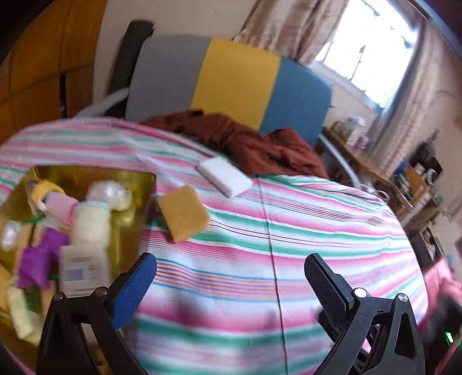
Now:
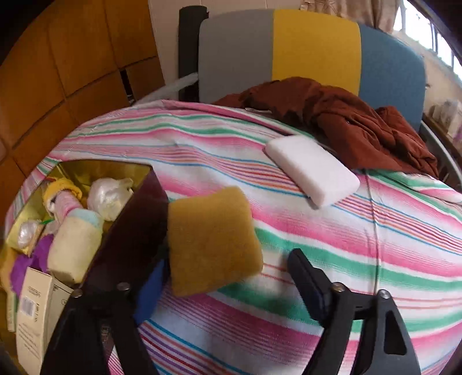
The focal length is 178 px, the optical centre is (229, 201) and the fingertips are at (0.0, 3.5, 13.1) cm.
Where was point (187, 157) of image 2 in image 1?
[151, 169]
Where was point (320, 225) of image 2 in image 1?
[232, 205]
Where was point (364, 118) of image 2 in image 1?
[259, 144]
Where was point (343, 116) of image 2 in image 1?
[245, 144]
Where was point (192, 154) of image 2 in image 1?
[154, 167]
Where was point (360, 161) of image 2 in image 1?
[254, 171]
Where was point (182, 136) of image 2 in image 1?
[140, 153]
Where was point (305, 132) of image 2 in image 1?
[221, 153]
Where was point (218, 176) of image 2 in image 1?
[175, 182]
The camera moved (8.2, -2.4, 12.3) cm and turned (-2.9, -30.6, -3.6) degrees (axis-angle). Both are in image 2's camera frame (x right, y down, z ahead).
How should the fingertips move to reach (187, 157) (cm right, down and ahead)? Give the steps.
In image 1: (151, 169)
Lens distortion: too large to triangulate
Depth by eye: about 20.0 cm
Right of the camera: about -4.9 cm
Down from the camera: about -5.2 cm
Offset = (right, down, depth) - fingertips = (-4.9, -5.2, 20.0) - (0.0, 3.5, 13.1) = (-4.9, -8.7, 6.9) cm
Between the fingers? no
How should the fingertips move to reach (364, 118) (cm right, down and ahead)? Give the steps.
In image 1: (259, 144)
Lens distortion: too large to triangulate
Depth by eye: about 16.6 cm
Right of the camera: about 18.1 cm
Down from the camera: about -11.2 cm
Offset = (right, down, depth) - fingertips = (18.1, -11.2, 16.6) - (0.0, 3.5, 13.1) = (18.1, -14.7, 3.5) cm
Between the fingers? no
